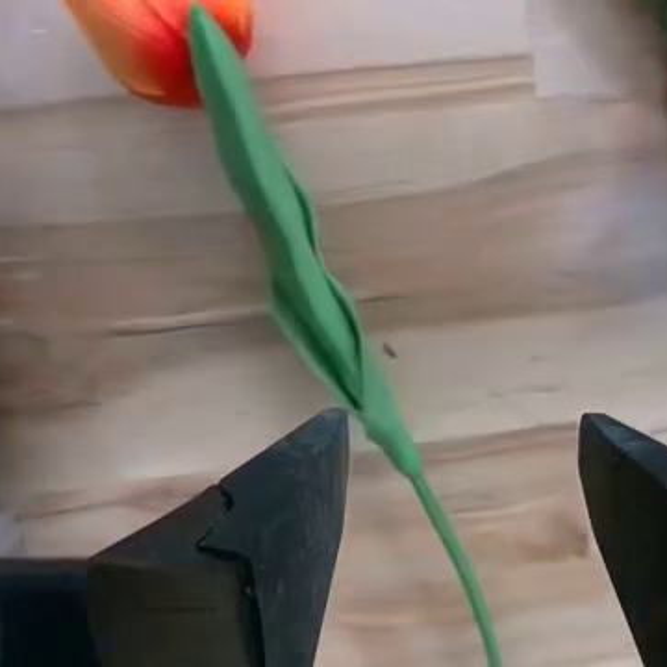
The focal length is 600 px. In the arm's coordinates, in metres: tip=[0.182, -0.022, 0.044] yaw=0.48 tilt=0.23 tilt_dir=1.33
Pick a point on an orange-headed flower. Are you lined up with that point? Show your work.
Orange-headed flower: pixel (154, 37)
Going straight down, the gripper lands at: (425, 372)
Gap right in the picture ~ -0.058 m
Gap up in the picture ~ 0.077 m
Picture right, in the arm's axes = (cos(yaw), sin(yaw)) = (cos(0.48), sin(0.48)) = (0.887, 0.462)
Picture up, in the arm's axes = (-sin(yaw), cos(yaw)) = (-0.462, 0.887)
Move = gap right * picture right + gap up * picture up = -0.058 * (0.887, 0.462) + 0.077 * (-0.462, 0.887) = (-0.087, 0.042) m
Target = tip + move = (0.182, -0.022) + (-0.087, 0.042) = (0.095, 0.020) m
Length of the move = sqrt((-0.087)**2 + 0.042**2) = 0.097 m
Lined up (within 0.02 m)? 0.097 >= 0.02, so no
